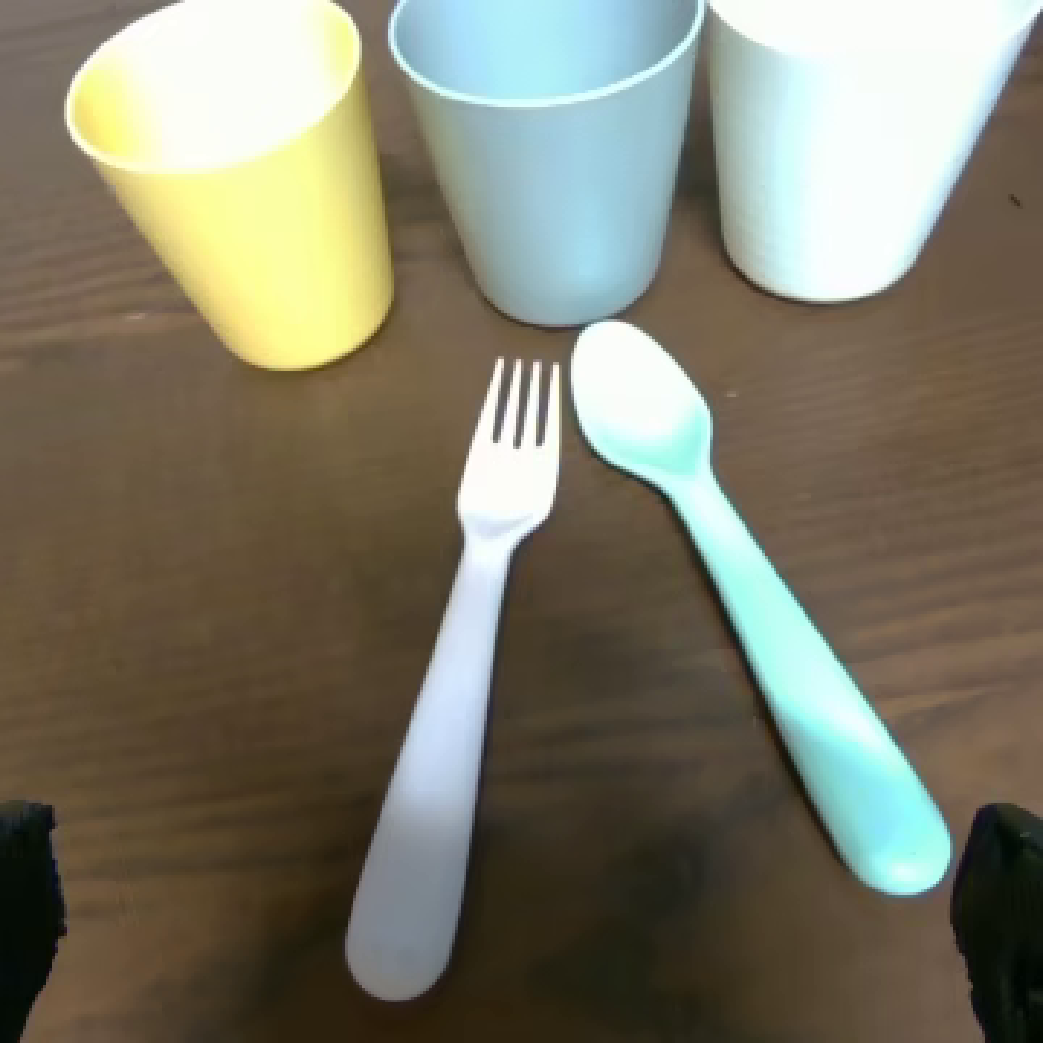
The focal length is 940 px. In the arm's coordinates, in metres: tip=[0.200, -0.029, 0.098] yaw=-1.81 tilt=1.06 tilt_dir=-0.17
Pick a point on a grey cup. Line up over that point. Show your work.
Grey cup: at (522, 169)
Spot straight below the gripper: (557, 1002)
Gap right in the picture ~ 0.001 m
Gap up in the picture ~ 0.173 m
Picture right, in the arm's axes = (cos(yaw), sin(yaw)) = (cos(-1.81), sin(-1.81)) = (-0.237, -0.972)
Picture up, in the arm's axes = (-sin(yaw), cos(yaw)) = (0.972, -0.237)
Move = gap right * picture right + gap up * picture up = 0.001 * (-0.237, -0.972) + 0.173 * (0.972, -0.237) = (0.168, -0.042) m
New position = tip + move = (0.200, -0.029) + (0.168, -0.042) = (0.368, -0.071) m
Length of the move = sqrt(0.168**2 + (-0.042)**2) = 0.173 m
Lined up before moving (within 0.02 m)? 0.173 >= 0.02, so no
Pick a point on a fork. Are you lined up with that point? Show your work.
Fork: at (407, 908)
Spot straight below the gripper: (557, 1002)
Gap right in the picture ~ -0.030 m
Gap up in the picture ~ 0.017 m
Picture right, in the arm's axes = (cos(yaw), sin(yaw)) = (cos(-1.81), sin(-1.81)) = (-0.237, -0.972)
Picture up, in the arm's axes = (-sin(yaw), cos(yaw)) = (0.972, -0.237)
Move = gap right * picture right + gap up * picture up = -0.030 * (-0.237, -0.972) + 0.017 * (0.972, -0.237) = (0.024, 0.025) m
New position = tip + move = (0.200, -0.029) + (0.024, 0.025) = (0.224, -0.004) m
Length of the move = sqrt(0.024**2 + 0.025**2) = 0.035 m
Lined up (within 0.02 m)? 0.035 >= 0.02, so no
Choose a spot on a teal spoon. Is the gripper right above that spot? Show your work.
Teal spoon: at (644, 415)
Spot straight below the gripper: (557, 1002)
Gap right in the picture ~ 0.028 m
Gap up in the picture ~ 0.141 m
Picture right, in the arm's axes = (cos(yaw), sin(yaw)) = (cos(-1.81), sin(-1.81)) = (-0.237, -0.972)
Picture up, in the arm's axes = (-sin(yaw), cos(yaw)) = (0.972, -0.237)
Move = gap right * picture right + gap up * picture up = 0.028 * (-0.237, -0.972) + 0.141 * (0.972, -0.237) = (0.130, -0.061) m
New position = tip + move = (0.200, -0.029) + (0.130, -0.061) = (0.330, -0.090) m
Length of the move = sqrt(0.130**2 + (-0.061)**2) = 0.144 m
Lined up (within 0.02 m)? 0.144 >= 0.02, so no
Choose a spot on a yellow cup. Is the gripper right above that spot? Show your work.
Yellow cup: at (218, 114)
Spot straight below the gripper: (557, 1002)
Gap right in the picture ~ -0.086 m
Gap up in the picture ~ 0.221 m
Picture right, in the arm's axes = (cos(yaw), sin(yaw)) = (cos(-1.81), sin(-1.81)) = (-0.237, -0.972)
Picture up, in the arm's axes = (-sin(yaw), cos(yaw)) = (0.972, -0.237)
Move = gap right * picture right + gap up * picture up = -0.086 * (-0.237, -0.972) + 0.221 * (0.972, -0.237) = (0.235, 0.031) m
New position = tip + move = (0.200, -0.029) + (0.235, 0.031) = (0.435, 0.002) m
Length of the move = sqrt(0.235**2 + 0.031**2) = 0.237 m
Lined up (within 0.02 m)? 0.237 >= 0.02, so no
